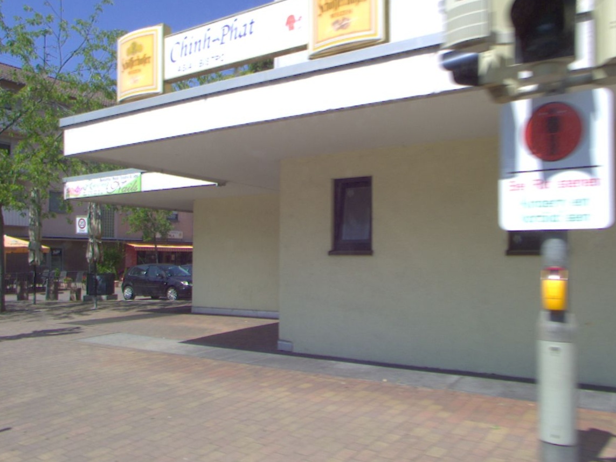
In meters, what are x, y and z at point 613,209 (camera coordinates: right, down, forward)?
(1.25, -0.08, 2.17)

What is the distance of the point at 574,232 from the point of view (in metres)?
2.32

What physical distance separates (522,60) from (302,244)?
5426 mm

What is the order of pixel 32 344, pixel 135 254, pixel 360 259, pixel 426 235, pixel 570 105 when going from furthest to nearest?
1. pixel 135 254
2. pixel 32 344
3. pixel 360 259
4. pixel 426 235
5. pixel 570 105

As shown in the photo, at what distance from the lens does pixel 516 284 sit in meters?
5.98

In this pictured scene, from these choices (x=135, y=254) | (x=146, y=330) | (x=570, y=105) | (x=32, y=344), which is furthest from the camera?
(x=135, y=254)

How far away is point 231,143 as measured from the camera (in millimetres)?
6540

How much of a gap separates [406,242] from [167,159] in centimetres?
360

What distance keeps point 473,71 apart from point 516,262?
393cm

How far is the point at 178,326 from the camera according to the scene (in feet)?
32.7

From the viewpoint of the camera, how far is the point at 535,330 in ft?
19.2

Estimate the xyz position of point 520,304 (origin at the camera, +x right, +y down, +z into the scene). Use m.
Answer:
(2.38, 0.80, 5.93)

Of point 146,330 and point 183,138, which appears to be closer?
point 183,138

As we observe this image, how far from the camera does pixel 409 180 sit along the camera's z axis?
669cm

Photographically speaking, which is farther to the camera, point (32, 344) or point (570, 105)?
point (32, 344)

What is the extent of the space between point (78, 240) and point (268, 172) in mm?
31588

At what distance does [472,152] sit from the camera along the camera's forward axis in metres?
6.31

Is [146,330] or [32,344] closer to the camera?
[32,344]

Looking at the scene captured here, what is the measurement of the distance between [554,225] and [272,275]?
949 centimetres

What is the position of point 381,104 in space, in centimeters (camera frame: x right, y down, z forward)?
(65, -107, 467)

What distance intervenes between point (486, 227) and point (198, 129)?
3.45m

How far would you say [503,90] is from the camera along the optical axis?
2.52m

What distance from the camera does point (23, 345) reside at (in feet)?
26.8
